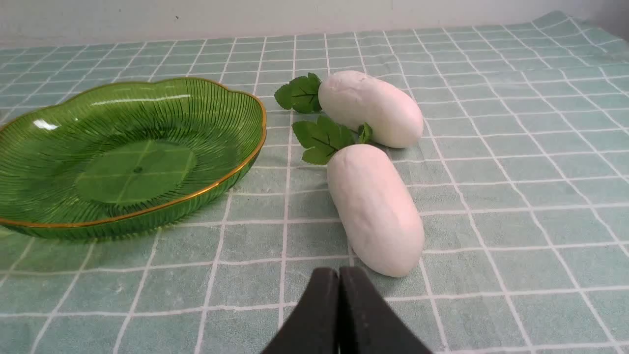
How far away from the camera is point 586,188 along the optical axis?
0.375 meters

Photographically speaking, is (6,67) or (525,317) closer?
(525,317)

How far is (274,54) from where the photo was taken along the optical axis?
0.674m

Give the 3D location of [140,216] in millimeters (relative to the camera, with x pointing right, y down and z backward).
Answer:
(-123, 21, -299)

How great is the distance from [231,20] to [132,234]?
49.7cm

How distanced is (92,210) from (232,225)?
0.121 meters

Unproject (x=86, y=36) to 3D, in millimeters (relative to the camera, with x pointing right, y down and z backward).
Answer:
(-393, -246, -742)

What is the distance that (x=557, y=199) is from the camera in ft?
1.194

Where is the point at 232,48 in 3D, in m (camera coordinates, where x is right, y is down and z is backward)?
(-0.145, -0.215, -0.702)

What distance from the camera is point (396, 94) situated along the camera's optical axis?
0.411 meters

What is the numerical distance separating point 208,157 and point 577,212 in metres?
0.322

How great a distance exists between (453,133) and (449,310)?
229 mm

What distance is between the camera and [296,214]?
36.0 cm

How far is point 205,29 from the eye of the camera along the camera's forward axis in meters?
0.742

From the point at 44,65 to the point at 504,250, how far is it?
2.245ft

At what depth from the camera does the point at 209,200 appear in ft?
1.134

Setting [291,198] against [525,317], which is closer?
[525,317]

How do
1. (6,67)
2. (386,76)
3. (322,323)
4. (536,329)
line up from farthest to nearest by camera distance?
(6,67) > (386,76) > (536,329) > (322,323)

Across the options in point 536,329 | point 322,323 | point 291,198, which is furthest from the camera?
point 291,198

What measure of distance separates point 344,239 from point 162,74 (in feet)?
1.371

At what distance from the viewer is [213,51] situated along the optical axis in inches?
27.21

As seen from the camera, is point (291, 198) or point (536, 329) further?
point (291, 198)

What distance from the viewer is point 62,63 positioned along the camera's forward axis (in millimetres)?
667
